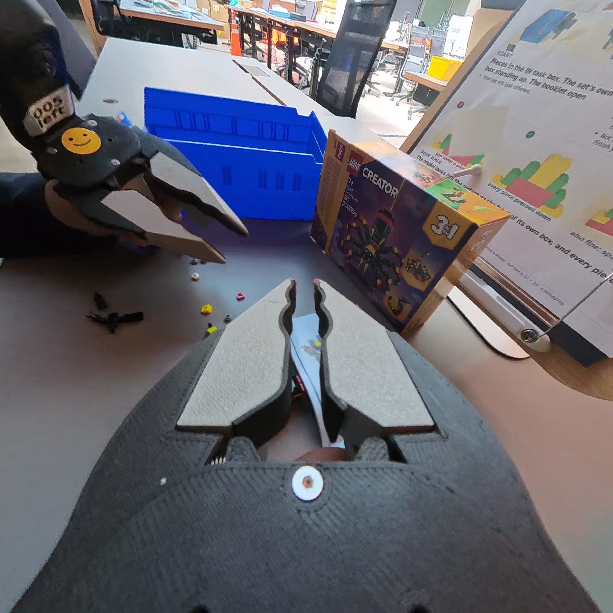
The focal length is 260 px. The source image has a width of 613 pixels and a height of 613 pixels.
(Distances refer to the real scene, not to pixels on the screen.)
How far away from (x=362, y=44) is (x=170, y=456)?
171.3 cm

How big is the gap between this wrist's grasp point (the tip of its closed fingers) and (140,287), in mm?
222

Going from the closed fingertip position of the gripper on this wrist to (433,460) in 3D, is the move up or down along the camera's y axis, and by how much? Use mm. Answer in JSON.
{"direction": "down", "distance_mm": 48}

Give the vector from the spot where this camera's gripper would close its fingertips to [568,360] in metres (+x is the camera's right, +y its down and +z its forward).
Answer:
(0.216, 0.059, 0.058)

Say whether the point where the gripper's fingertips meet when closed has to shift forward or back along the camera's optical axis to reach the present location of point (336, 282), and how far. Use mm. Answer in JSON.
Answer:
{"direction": "forward", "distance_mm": 179}

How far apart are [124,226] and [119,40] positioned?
1.874 meters

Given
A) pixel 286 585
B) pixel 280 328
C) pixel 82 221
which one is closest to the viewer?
pixel 286 585

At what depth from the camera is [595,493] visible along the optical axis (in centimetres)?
21.0

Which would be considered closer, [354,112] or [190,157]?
[190,157]

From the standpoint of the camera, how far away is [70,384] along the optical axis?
0.680 feet

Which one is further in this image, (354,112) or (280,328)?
(354,112)

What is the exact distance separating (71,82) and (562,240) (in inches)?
44.71

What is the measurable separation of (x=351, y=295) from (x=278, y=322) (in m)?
0.230

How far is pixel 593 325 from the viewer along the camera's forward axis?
202 millimetres

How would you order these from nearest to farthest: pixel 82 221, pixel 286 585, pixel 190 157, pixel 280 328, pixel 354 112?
1. pixel 286 585
2. pixel 280 328
3. pixel 82 221
4. pixel 190 157
5. pixel 354 112

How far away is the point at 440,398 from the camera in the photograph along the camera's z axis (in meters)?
0.071

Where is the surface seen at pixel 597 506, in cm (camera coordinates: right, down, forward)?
(23.1, 15.9, 20.4)

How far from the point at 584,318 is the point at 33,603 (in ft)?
1.032

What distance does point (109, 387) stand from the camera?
0.691ft

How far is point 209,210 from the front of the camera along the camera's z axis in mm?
232

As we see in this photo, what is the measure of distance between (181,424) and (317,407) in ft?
0.501

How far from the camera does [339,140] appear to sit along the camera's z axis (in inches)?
10.84

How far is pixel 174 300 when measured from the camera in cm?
27.6

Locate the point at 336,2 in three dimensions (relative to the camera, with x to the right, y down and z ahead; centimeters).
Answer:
(50.2, -501.1, 423.8)

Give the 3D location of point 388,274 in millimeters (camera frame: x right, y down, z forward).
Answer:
(87, -34, 273)

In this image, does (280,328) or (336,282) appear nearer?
(280,328)

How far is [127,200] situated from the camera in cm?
20.7
